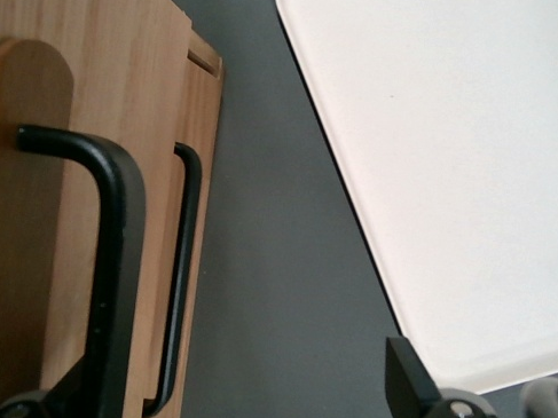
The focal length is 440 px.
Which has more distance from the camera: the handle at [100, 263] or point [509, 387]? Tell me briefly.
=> Point [509, 387] is the more distant one.
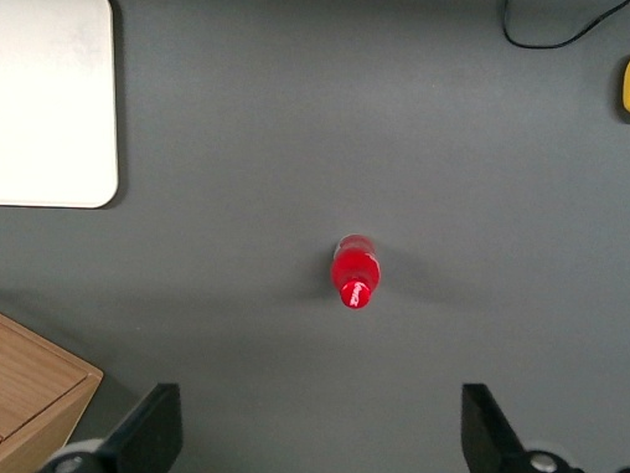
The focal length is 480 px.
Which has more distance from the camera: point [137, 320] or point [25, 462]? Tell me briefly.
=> Point [137, 320] is the more distant one.
